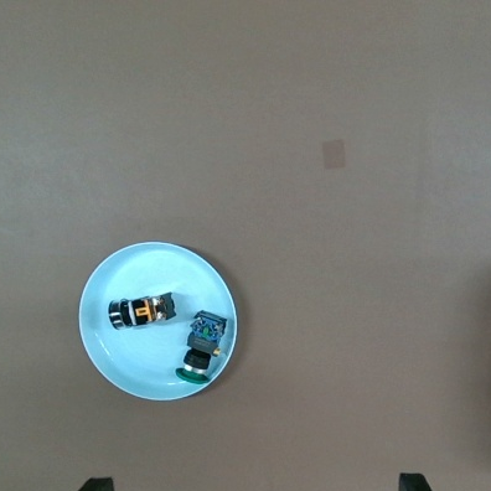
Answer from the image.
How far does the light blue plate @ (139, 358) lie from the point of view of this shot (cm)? 57.4
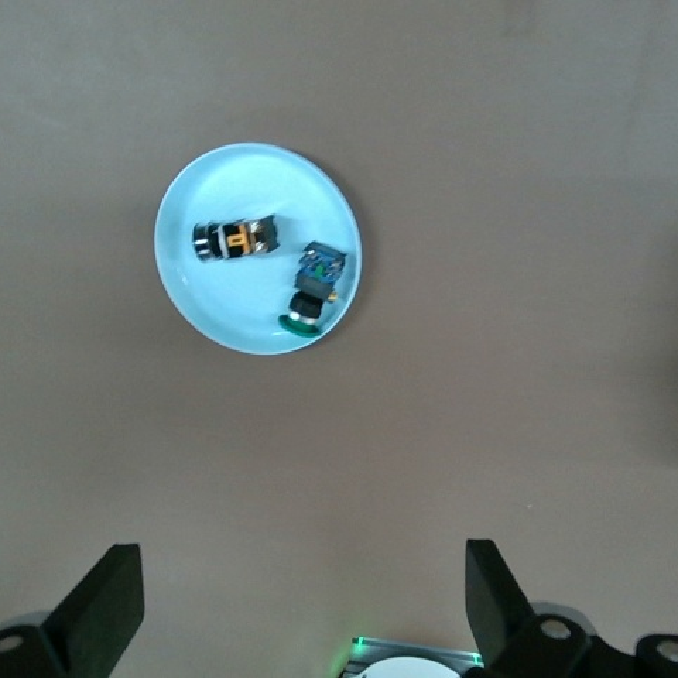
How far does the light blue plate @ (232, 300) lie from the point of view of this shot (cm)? 51.0
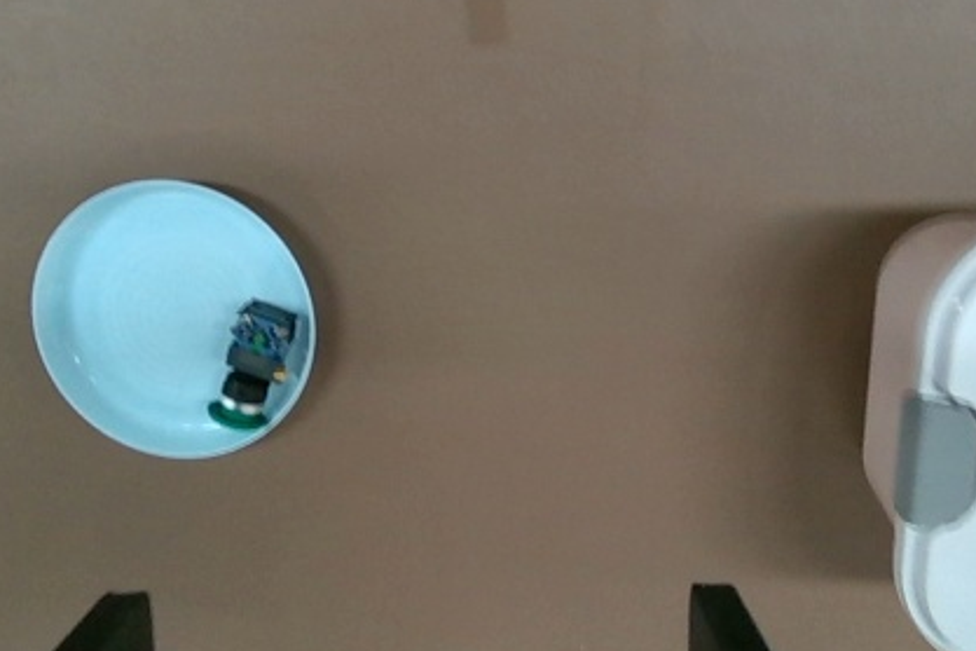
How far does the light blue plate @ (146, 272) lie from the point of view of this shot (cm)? 59.1
